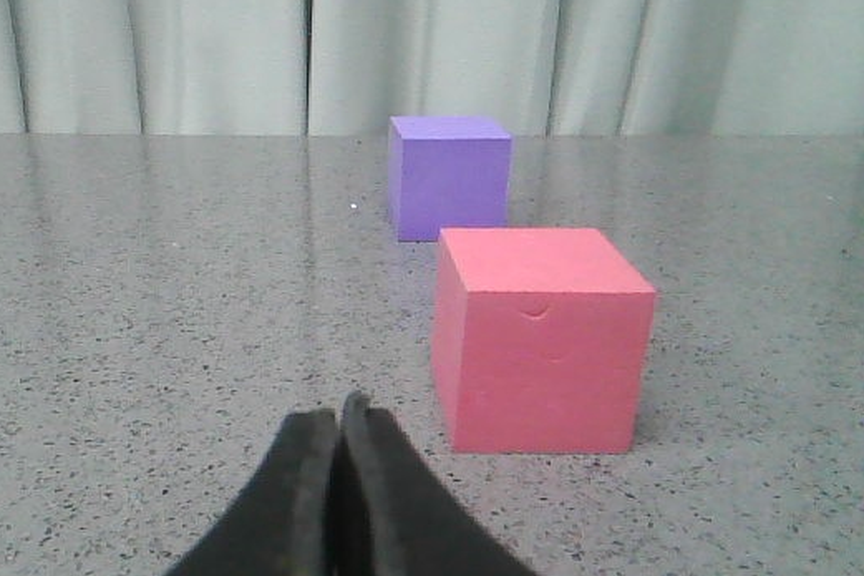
Would `dist(the pink-red cube seen at <543, 311>) < dist(the purple cube seen at <451, 161>)` evaluate to true, with dist measured from the camera?
Answer: yes
If you crop this photo from the bottom edge upward, is the purple cube seen at <451, 161> the last of the two to be cut away, compared with the pink-red cube seen at <543, 311>?
Answer: yes
